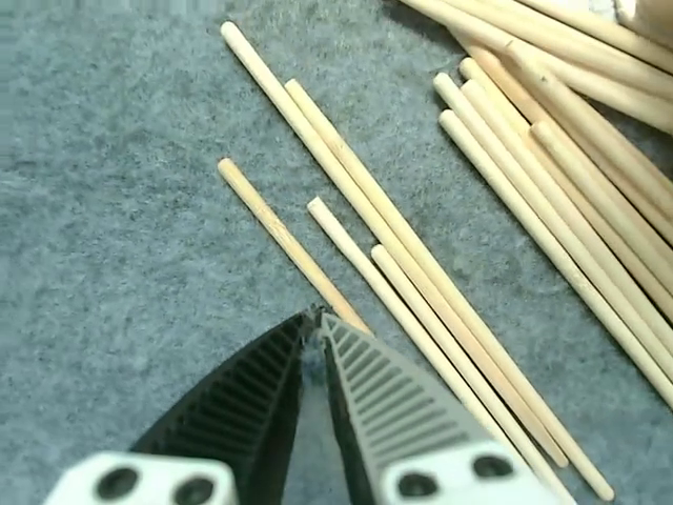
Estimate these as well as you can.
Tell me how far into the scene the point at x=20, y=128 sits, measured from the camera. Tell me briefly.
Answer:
Approximately 159 mm.
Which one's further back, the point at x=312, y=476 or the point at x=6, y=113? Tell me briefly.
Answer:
The point at x=312, y=476 is further.
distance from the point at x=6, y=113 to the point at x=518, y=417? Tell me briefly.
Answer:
roughly 209 mm
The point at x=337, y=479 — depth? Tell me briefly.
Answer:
I'd say 182 mm.
